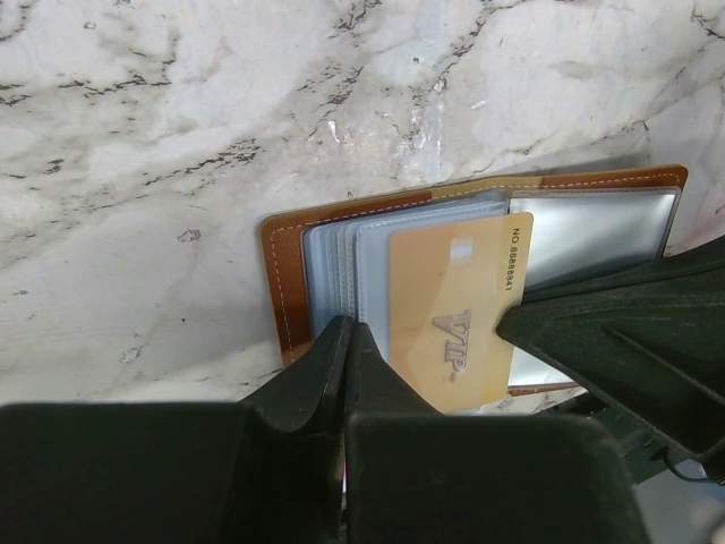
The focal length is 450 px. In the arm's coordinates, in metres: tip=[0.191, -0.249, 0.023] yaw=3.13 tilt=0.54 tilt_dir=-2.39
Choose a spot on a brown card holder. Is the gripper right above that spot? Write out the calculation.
Brown card holder: pixel (283, 272)
Spot straight below the gripper: (333, 313)
Gap right in the picture ≈ -0.017 m
Gap up in the picture ≈ 0.022 m
Picture right, in the arm's axes = (cos(yaw), sin(yaw)) = (cos(3.13), sin(3.13)) = (-1.000, 0.012)
Picture up, in the arm's axes = (-sin(yaw), cos(yaw)) = (-0.012, -1.000)
Move = gap right * picture right + gap up * picture up = -0.017 * (-1.000, 0.012) + 0.022 * (-0.012, -1.000) = (0.017, -0.022) m
New position = tip + move = (0.191, -0.249) + (0.017, -0.022) = (0.208, -0.271) m
Length of the move = sqrt(0.017^2 + (-0.022)^2) = 0.028 m
Lined up (within 0.02 m)? 0.028 >= 0.02, so no
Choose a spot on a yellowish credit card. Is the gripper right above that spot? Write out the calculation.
Yellowish credit card: pixel (448, 295)
Spot straight below the gripper: (333, 313)
Gap right in the picture ≈ 0.037 m
Gap up in the picture ≈ 0.006 m
Picture right, in the arm's axes = (cos(yaw), sin(yaw)) = (cos(3.13), sin(3.13)) = (-1.000, 0.012)
Picture up, in the arm's axes = (-sin(yaw), cos(yaw)) = (-0.012, -1.000)
Move = gap right * picture right + gap up * picture up = 0.037 * (-1.000, 0.012) + 0.006 * (-0.012, -1.000) = (-0.037, -0.006) m
New position = tip + move = (0.191, -0.249) + (-0.037, -0.006) = (0.154, -0.255) m
Length of the move = sqrt((-0.037)^2 + (-0.006)^2) = 0.037 m
Lined up (within 0.02 m)? 0.037 >= 0.02, so no
